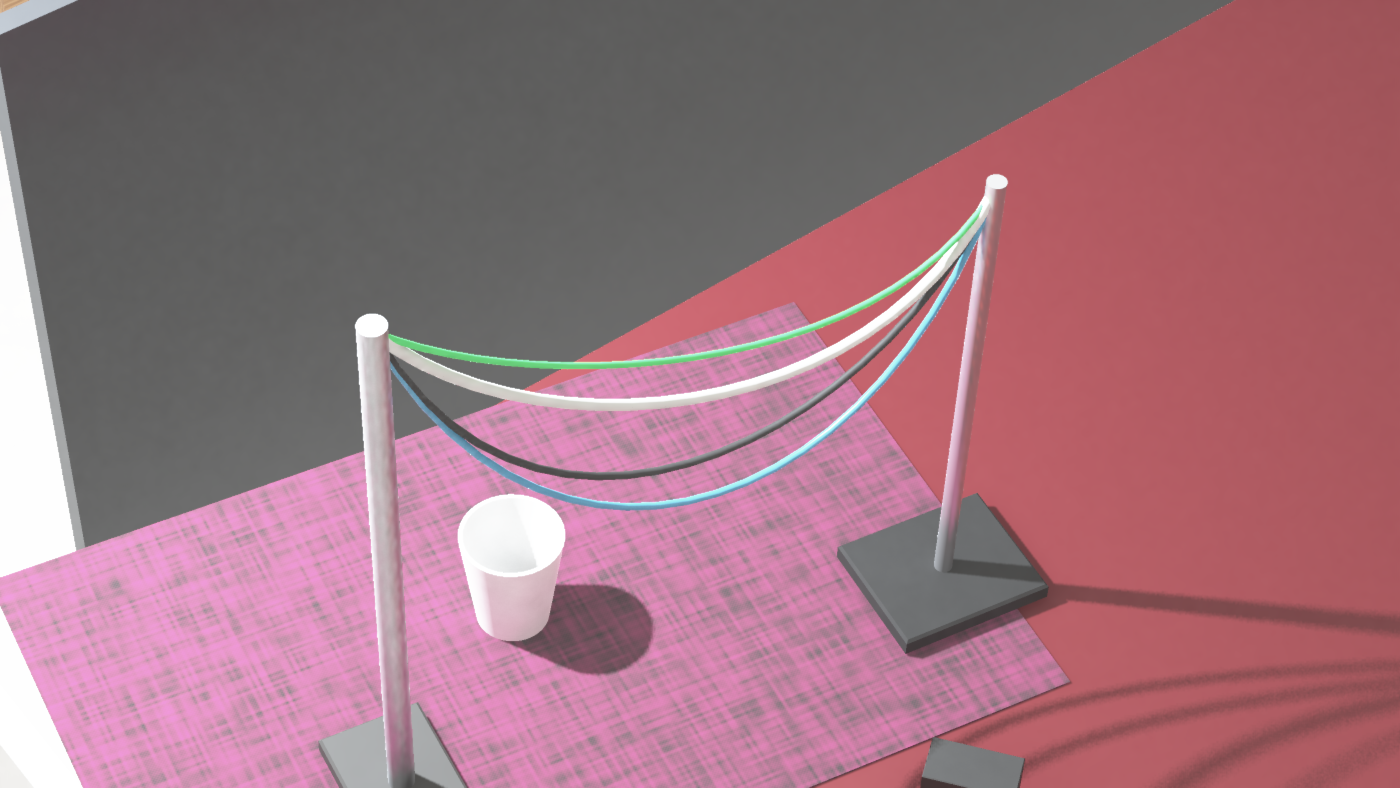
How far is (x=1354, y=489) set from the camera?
2305mm

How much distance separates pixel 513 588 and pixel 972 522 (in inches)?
13.76

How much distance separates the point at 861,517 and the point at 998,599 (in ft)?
0.419

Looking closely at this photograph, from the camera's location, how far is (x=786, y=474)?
2.294 metres

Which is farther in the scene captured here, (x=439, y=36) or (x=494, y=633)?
(x=439, y=36)

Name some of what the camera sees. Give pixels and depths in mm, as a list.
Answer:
- cup (511, 563): 2198 mm

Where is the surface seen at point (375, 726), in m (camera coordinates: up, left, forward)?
(-0.225, 0.220, 2.109)

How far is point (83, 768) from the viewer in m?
2.096

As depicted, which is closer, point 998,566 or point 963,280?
point 998,566

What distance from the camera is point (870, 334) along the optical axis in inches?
78.12

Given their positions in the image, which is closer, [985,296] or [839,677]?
[985,296]

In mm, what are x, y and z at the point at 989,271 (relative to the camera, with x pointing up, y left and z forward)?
(78, -185, 1994)

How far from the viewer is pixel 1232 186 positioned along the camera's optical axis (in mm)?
2522

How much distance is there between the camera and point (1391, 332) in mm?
2416

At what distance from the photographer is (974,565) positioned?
2.222m

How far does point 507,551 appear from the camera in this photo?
2.190 metres

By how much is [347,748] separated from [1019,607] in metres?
0.487

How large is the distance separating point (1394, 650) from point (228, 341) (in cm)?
98.2
